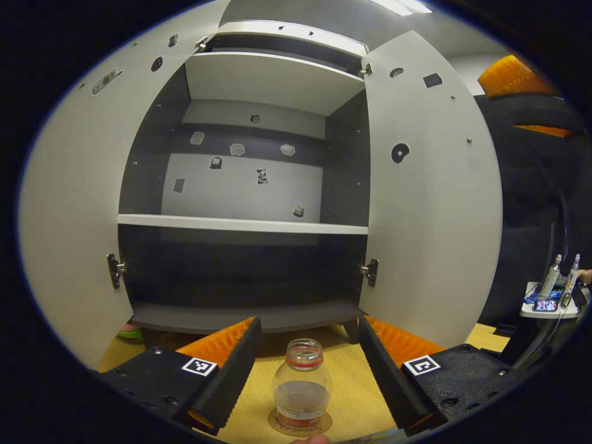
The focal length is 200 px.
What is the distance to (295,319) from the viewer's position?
15.68 inches

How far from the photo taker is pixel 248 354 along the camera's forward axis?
10.5 centimetres

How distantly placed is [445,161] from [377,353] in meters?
0.284

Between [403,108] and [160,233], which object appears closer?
[403,108]

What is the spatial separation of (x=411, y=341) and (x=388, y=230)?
10.86 inches

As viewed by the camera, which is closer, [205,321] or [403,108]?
[403,108]

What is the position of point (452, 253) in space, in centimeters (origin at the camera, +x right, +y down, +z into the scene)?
(21.4, 4.9, 20.7)

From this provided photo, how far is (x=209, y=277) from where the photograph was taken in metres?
0.557

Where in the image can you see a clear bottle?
(301, 390)

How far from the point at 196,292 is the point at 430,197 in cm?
60.4

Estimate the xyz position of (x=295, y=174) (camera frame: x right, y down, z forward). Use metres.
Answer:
(-0.004, -0.168, 0.605)

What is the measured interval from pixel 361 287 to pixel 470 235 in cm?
27.8

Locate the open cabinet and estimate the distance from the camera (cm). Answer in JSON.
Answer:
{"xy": [242, 224], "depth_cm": 29.0}

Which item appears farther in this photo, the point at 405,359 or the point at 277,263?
the point at 277,263

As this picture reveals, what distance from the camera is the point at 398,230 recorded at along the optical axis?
1.020ft

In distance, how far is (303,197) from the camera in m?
0.624

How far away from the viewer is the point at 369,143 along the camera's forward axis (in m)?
0.396

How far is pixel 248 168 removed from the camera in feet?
1.832

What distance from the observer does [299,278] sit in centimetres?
63.6
